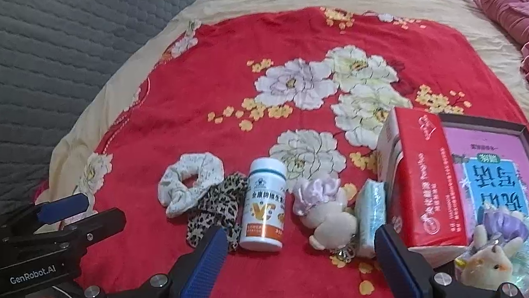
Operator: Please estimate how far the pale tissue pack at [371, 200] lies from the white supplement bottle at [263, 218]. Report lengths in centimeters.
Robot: About 12 centimeters.
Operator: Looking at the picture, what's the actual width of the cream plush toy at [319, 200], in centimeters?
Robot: Roughly 6 centimeters.
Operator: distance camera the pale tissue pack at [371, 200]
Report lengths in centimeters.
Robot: That's 26 centimeters.
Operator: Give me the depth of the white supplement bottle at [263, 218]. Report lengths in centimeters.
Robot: Somewhere near 27 centimeters.
